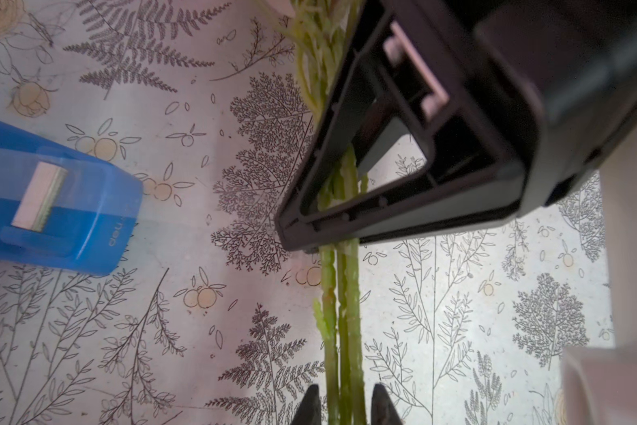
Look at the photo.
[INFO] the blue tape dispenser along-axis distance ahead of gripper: 4.3 centimeters.
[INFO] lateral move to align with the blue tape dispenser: Left 12.1 centimeters.
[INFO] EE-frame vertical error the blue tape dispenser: Up 5.0 centimeters.
